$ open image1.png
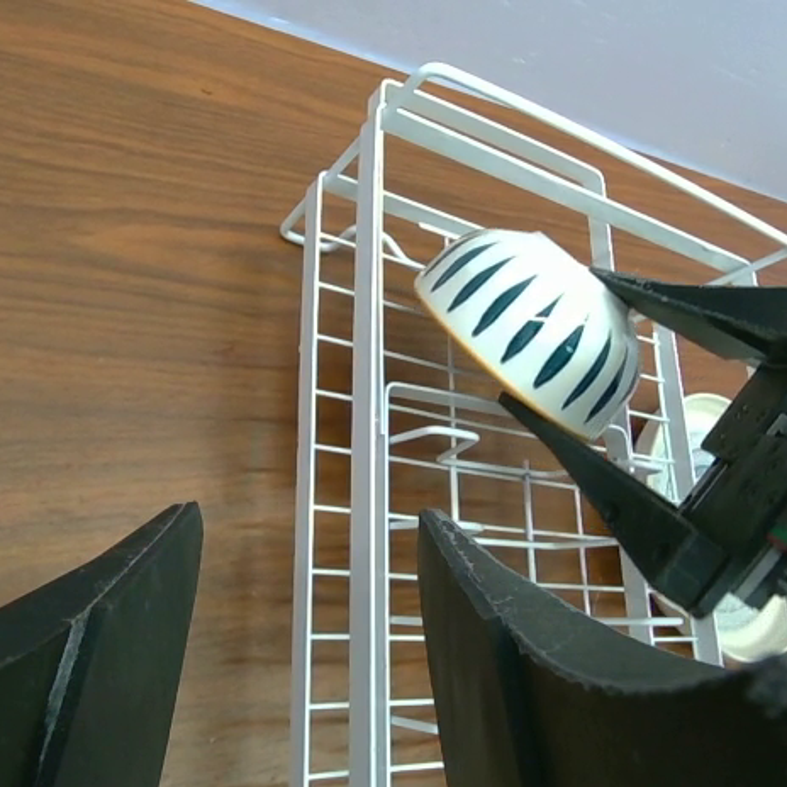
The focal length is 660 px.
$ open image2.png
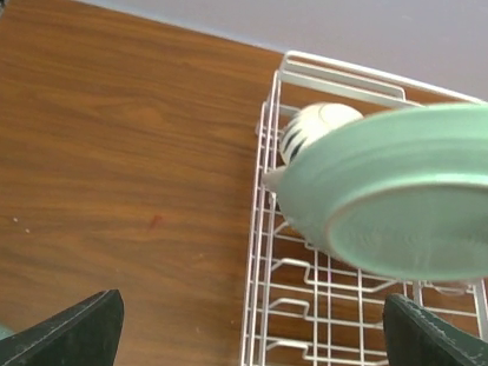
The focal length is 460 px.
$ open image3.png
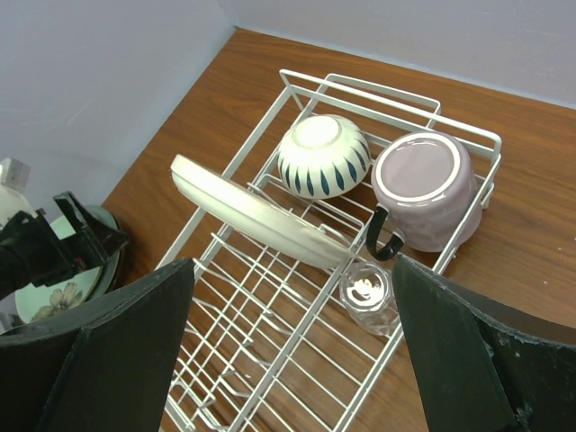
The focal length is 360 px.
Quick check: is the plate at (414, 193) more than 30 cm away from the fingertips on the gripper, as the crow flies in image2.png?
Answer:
No
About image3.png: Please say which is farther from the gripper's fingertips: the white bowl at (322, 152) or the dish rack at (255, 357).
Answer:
The dish rack
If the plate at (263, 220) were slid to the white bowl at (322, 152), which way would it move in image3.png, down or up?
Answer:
Up
